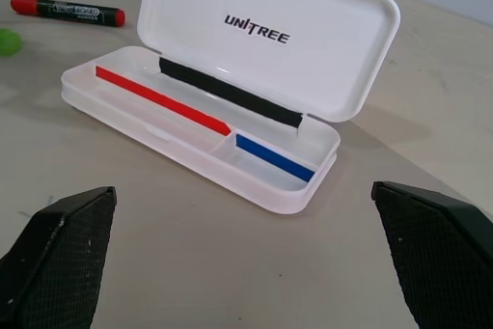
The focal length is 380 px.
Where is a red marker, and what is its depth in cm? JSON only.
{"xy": [68, 10], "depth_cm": 39.3}
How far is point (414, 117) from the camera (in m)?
0.337
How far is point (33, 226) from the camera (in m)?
0.071
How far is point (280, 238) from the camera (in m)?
0.213
